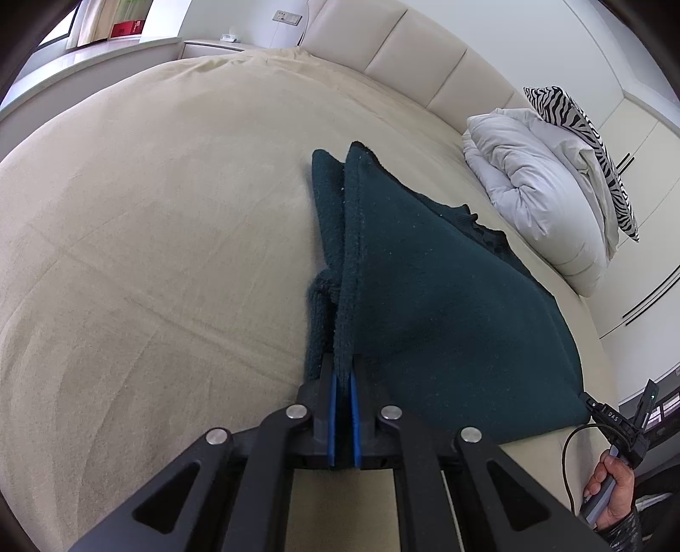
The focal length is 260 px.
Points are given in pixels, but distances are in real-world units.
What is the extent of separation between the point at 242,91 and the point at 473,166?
783mm

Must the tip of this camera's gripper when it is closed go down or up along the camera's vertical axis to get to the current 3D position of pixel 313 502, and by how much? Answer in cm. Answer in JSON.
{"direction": "down", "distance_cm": 5.0}

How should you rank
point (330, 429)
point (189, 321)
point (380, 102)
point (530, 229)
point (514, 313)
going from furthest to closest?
point (380, 102) → point (530, 229) → point (514, 313) → point (189, 321) → point (330, 429)

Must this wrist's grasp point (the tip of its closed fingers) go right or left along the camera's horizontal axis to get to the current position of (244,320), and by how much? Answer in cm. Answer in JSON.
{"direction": "left", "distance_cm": 4.2}

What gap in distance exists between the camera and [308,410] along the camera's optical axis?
0.08 m

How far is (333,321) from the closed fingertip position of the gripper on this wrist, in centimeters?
2.1

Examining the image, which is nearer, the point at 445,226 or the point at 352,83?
the point at 445,226

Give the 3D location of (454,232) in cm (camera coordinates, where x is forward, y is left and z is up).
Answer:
(25.2, -12.3, 6.5)

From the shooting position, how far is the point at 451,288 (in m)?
0.19

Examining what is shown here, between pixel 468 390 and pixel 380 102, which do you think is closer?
pixel 468 390

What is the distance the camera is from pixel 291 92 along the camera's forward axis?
32.9cm

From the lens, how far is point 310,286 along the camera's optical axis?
14.1cm

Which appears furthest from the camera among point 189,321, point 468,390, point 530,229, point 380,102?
point 380,102

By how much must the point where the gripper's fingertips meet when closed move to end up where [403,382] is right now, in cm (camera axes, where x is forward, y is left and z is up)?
(0.3, -3.5, -1.3)

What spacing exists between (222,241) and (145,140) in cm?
12.7

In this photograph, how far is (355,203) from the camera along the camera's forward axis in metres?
0.17

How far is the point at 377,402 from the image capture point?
8.5cm

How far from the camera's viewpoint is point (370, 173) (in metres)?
0.21

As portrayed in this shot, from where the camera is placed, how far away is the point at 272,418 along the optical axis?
73mm

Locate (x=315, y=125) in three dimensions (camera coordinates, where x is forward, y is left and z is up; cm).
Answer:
(27.9, 2.8, 21.2)

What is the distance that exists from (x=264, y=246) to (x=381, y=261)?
71 millimetres

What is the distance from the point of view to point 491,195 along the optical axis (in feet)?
2.01

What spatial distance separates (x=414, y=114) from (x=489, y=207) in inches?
25.58

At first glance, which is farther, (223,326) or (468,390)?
(468,390)

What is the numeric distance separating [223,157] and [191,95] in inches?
6.14

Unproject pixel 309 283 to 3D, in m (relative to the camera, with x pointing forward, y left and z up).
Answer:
(0.142, 0.016, 0.006)

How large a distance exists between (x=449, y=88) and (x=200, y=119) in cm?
159.7
